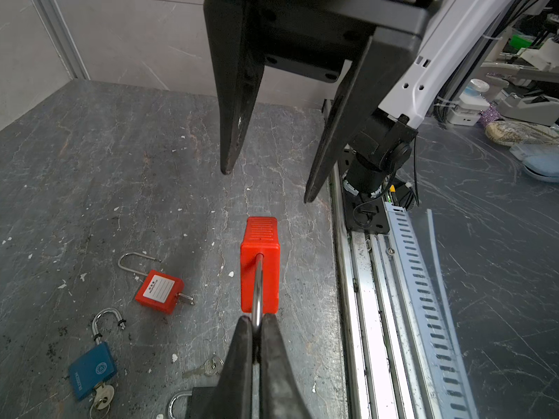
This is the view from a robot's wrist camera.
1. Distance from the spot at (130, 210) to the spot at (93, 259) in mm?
88 mm.
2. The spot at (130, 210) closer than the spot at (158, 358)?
No.
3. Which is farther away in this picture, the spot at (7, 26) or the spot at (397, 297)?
The spot at (7, 26).
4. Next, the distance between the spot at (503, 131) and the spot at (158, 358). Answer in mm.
809 mm.
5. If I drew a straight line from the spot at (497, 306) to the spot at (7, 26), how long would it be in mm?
1028 mm.
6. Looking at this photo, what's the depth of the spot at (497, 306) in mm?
363 mm.
